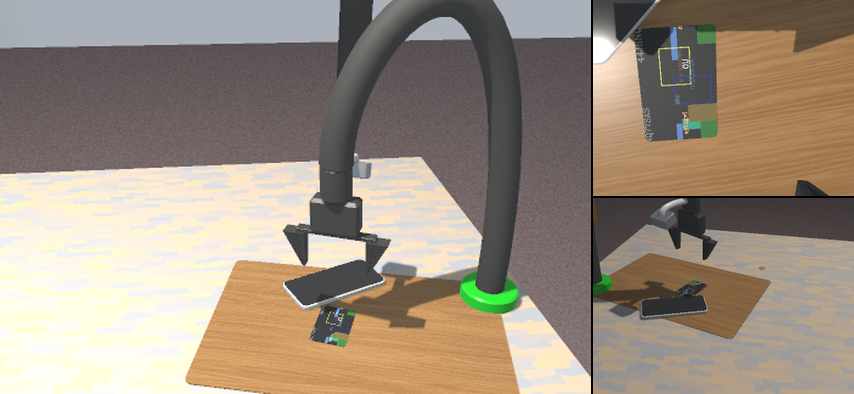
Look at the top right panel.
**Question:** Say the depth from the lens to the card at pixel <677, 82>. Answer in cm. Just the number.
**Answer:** 21.8

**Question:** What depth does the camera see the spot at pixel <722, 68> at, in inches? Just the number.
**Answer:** 8.6

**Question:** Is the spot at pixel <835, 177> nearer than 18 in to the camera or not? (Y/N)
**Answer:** Y

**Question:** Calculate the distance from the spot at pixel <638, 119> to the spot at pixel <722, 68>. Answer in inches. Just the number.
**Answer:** 2.8

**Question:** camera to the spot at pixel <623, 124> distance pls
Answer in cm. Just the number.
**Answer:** 22.7

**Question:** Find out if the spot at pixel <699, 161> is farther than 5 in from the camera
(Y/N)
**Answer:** Y

